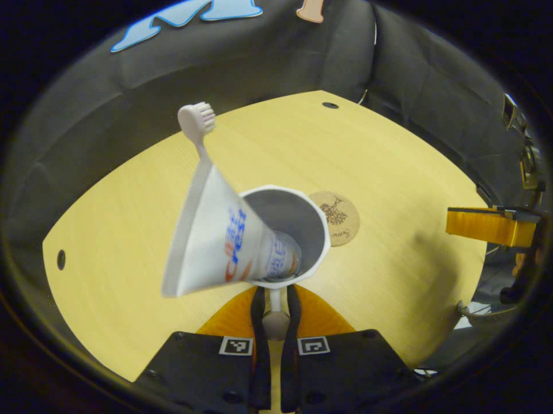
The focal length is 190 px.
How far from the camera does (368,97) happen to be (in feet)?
2.473

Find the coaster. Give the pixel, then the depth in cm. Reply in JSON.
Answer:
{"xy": [337, 217], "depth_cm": 28.4}

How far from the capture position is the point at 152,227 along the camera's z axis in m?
0.268

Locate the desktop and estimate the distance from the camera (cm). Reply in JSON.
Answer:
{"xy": [397, 172], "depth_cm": 34.8}

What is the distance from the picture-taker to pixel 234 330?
75mm

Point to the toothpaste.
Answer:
[216, 242]

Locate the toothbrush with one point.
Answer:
(196, 122)

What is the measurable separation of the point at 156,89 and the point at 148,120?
0.103 metres

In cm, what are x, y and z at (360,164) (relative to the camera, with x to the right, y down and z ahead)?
(18.1, -10.6, 36.0)

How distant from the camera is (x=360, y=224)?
0.277 meters

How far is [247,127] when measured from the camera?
44.5 centimetres

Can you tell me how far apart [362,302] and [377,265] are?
0.218 ft

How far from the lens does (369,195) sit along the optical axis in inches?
12.19

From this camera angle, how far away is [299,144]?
39.7cm

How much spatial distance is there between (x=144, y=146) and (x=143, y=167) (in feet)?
0.332

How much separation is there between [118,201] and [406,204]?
0.605m

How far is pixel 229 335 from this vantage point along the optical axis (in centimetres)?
7.0

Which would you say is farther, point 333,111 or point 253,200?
point 333,111

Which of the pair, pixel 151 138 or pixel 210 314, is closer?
pixel 210 314

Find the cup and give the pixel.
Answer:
(289, 230)

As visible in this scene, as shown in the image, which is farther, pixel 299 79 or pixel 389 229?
pixel 299 79

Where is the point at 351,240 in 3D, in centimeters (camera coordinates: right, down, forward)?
(11.5, 5.8, 26.2)
